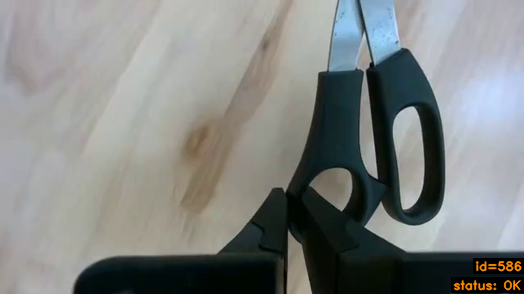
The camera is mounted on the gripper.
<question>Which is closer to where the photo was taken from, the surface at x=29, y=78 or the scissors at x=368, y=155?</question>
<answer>The surface at x=29, y=78</answer>
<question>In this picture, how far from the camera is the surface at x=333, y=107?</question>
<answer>0.098 metres</answer>
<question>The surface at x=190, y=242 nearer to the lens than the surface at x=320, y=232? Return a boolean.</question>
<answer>False</answer>
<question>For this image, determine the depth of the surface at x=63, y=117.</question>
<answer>0.108 metres</answer>
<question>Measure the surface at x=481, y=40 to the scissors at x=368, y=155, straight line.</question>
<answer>0.094 metres</answer>
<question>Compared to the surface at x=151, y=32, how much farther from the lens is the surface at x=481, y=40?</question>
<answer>0.036 metres</answer>
